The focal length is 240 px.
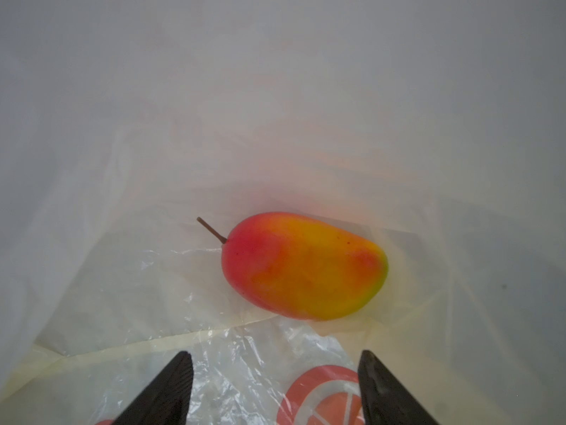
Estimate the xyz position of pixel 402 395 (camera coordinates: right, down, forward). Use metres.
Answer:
(0.035, 0.050, 0.069)

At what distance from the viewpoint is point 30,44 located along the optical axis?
238mm

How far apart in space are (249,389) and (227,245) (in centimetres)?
8.5

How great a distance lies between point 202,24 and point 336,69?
132 mm

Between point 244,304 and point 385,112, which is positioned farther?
point 385,112

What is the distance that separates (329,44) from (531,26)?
0.152 meters

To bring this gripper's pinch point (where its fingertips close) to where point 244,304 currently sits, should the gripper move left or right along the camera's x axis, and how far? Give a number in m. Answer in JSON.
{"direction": "left", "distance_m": 0.022}

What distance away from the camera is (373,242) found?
158 millimetres

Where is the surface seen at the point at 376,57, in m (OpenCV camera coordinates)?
(0.077, -0.119, 0.208)

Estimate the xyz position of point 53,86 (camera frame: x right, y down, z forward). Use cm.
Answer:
(-22.2, -11.3, 22.4)

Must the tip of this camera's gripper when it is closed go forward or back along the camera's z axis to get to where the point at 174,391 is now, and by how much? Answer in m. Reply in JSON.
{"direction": "back", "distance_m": 0.020}

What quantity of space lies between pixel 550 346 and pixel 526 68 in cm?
18.3

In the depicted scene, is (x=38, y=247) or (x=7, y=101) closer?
(x=38, y=247)

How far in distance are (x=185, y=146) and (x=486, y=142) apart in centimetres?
23.1

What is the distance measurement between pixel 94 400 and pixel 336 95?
0.905 feet

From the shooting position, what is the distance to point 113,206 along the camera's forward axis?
0.190 metres

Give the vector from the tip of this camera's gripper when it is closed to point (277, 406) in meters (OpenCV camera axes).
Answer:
(0.000, 0.055, 0.047)

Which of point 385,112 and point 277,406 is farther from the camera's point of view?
point 385,112

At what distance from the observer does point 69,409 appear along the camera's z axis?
5.95 inches

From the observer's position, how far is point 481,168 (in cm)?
17.7

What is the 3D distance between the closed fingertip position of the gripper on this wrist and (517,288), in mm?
160

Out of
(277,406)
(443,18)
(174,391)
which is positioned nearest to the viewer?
(174,391)

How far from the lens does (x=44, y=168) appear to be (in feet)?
0.669

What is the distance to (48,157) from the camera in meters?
0.206

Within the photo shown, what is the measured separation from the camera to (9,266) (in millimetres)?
185

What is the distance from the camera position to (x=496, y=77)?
19.4 cm

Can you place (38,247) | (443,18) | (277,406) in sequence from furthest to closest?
(443,18) → (38,247) → (277,406)
